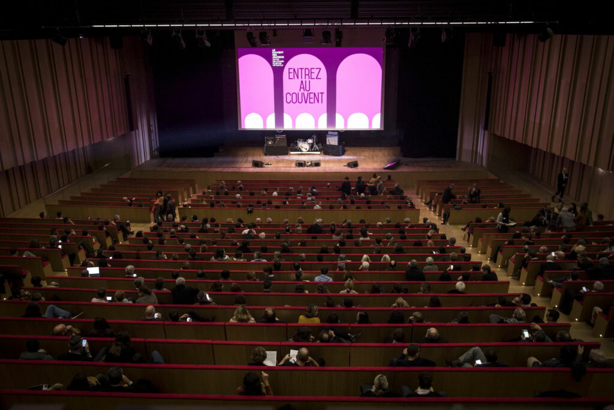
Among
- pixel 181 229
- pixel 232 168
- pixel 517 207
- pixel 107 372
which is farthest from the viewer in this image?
pixel 232 168

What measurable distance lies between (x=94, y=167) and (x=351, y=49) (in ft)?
40.1

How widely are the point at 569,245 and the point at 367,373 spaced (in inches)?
271

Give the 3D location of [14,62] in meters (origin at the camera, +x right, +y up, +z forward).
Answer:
(-8.49, 4.14, 13.64)

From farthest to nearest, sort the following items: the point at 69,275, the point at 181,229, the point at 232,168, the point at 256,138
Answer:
1. the point at 256,138
2. the point at 232,168
3. the point at 181,229
4. the point at 69,275

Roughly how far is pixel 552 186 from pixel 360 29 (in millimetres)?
9808

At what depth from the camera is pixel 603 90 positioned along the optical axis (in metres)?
12.6

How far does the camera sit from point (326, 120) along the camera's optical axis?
68.1 feet

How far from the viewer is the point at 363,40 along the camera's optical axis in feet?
64.7

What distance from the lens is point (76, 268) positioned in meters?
8.97

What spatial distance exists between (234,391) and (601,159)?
39.6 ft

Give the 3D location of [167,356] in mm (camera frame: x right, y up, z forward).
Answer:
(-1689, -1831, 5703)

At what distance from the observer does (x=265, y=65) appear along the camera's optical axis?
20.2 meters

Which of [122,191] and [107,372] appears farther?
[122,191]

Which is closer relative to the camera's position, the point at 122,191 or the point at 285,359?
the point at 285,359

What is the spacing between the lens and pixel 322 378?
5012mm

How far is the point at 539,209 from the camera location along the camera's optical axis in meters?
13.5

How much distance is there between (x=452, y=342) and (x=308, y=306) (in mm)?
1950

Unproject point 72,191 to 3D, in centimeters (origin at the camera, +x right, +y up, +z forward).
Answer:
(-883, 50, 1775)

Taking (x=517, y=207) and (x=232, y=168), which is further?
(x=232, y=168)

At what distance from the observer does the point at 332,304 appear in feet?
21.4

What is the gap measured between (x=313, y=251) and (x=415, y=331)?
3720 mm

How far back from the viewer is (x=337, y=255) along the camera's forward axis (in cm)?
906
